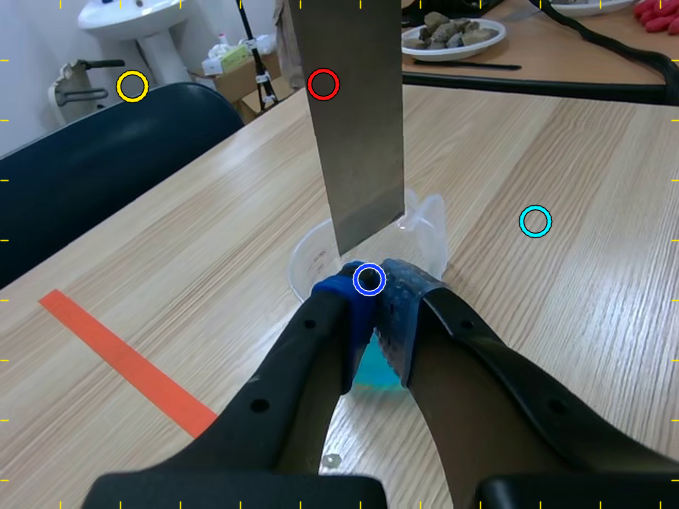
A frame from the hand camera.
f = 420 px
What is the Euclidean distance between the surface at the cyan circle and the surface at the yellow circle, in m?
Roughly 2.411 meters.

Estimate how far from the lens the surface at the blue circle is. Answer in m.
Roughly 0.097 meters.

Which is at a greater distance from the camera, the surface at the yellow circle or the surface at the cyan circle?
The surface at the yellow circle.

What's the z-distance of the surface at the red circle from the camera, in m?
Roughly 0.145 meters.

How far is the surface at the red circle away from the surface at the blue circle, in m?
Roughly 0.083 meters.

